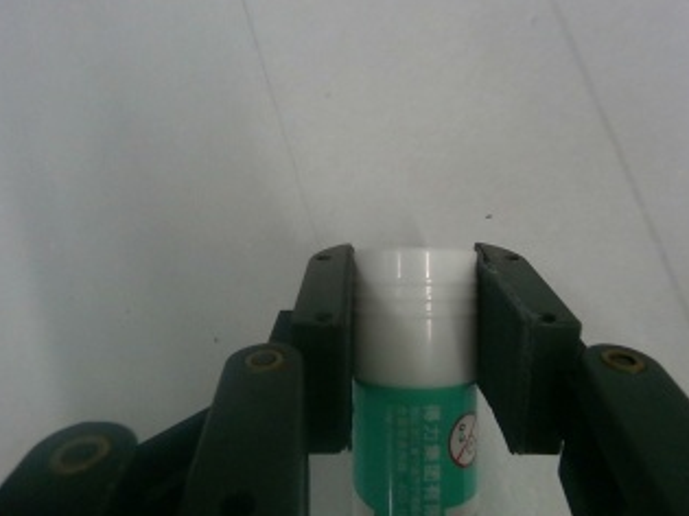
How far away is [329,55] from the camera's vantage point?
14.4 centimetres

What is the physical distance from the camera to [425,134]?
0.139 meters

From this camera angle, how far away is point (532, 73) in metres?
0.140

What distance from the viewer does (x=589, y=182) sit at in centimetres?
13.4

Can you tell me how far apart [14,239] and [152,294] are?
0.043 metres

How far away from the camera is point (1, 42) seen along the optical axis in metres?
0.149

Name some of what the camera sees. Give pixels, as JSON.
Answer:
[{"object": "glue stick", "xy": [414, 444]}]

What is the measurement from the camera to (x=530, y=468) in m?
0.121

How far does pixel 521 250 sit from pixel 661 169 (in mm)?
49

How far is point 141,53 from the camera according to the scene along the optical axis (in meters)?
0.147

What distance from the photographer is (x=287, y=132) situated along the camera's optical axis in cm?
14.1

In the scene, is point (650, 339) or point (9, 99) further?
point (9, 99)

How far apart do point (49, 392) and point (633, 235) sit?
167 millimetres

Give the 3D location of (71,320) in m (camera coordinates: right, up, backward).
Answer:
(-0.075, -0.017, -0.135)

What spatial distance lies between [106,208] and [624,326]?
150mm

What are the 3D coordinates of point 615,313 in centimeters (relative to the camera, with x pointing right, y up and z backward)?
(7.5, -1.5, -12.7)
